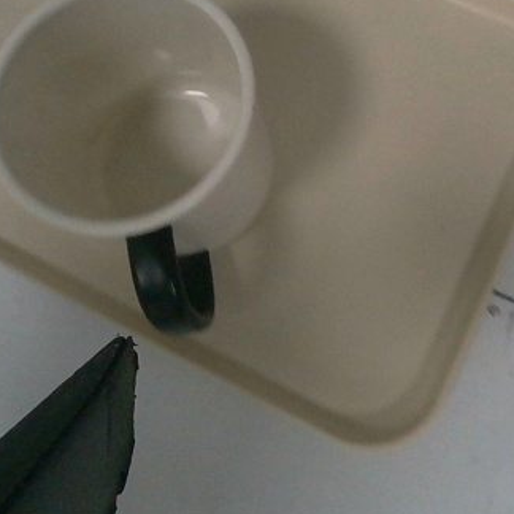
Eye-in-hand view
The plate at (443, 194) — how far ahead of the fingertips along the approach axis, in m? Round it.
About 0.18 m.

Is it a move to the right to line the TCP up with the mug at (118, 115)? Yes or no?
No.

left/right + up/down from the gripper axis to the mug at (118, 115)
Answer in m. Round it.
0.10 m left, 0.05 m down.

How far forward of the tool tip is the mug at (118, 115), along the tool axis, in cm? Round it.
About 20 cm.

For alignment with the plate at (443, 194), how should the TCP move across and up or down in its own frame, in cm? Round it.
5 cm right, 8 cm down.

